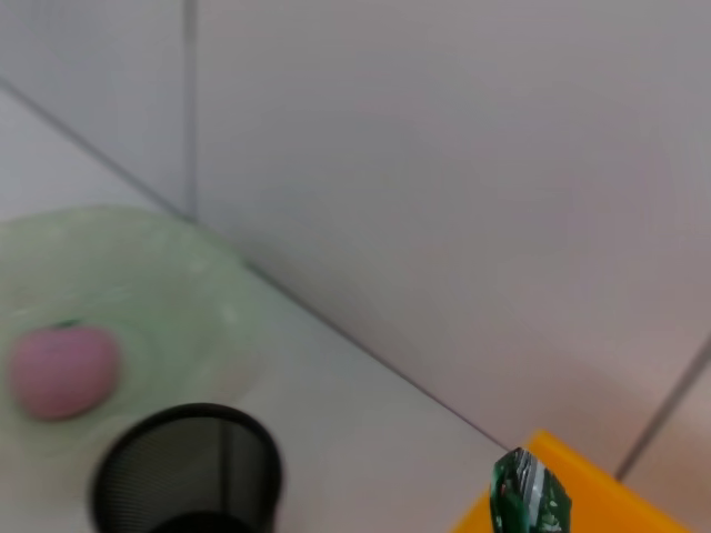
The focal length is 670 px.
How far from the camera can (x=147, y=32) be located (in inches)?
20.81

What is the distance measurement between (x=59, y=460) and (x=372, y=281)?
22.7 cm

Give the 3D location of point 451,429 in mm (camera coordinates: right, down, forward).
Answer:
(62, 113, 471)

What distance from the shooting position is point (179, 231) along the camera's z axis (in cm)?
50.8

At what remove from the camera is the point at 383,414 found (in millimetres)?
472

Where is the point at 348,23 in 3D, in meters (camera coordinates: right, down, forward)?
(-0.009, -0.142, 0.392)

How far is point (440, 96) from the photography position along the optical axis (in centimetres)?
36.6

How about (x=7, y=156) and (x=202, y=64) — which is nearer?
(x=202, y=64)

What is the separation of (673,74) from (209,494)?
0.31 meters

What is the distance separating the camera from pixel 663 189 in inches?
12.09

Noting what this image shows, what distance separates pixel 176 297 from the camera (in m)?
0.50

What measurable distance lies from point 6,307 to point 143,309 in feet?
0.30

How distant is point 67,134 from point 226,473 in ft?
1.51

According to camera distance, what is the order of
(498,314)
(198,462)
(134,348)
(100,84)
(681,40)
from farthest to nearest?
(100,84) > (134,348) > (498,314) > (198,462) > (681,40)

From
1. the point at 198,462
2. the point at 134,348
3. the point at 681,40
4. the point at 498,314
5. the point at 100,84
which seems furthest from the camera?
the point at 100,84

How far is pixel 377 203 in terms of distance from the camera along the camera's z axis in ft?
1.43

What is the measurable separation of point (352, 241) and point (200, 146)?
0.546ft

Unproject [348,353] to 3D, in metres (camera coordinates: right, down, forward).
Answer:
(-0.011, 0.065, 0.511)

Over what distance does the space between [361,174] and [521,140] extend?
4.84 inches

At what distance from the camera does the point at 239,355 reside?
485 mm

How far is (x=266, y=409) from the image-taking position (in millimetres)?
461

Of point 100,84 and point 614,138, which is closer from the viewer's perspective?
point 614,138

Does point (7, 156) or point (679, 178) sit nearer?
point (679, 178)
